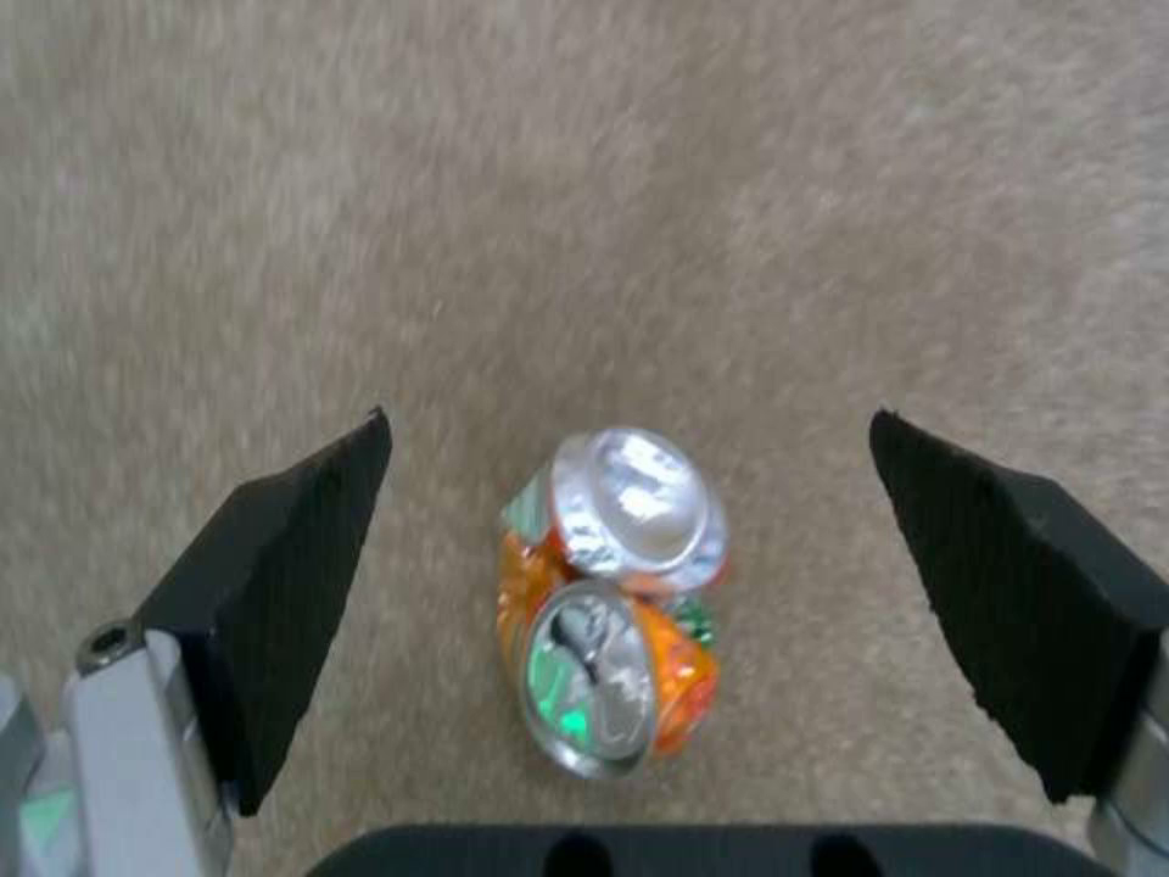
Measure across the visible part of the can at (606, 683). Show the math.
True span ~ 5.7 cm
Edge pixels: (529, 629), (685, 740)
Apparent span = sqrt((685 - 529)**2 + (740 - 629)**2) = 191 px
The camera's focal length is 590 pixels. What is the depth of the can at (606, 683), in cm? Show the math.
Depth = focal length * true span / apparent span = 590 * 5.7 / 191 = 17.6 cm
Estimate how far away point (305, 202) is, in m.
0.276
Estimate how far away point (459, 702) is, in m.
0.224
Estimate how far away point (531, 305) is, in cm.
26.1
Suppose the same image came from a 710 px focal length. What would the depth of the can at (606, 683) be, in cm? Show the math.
Depth = focal length * true span / apparent span = 710 * 5.7 / 191 = 21.2 cm
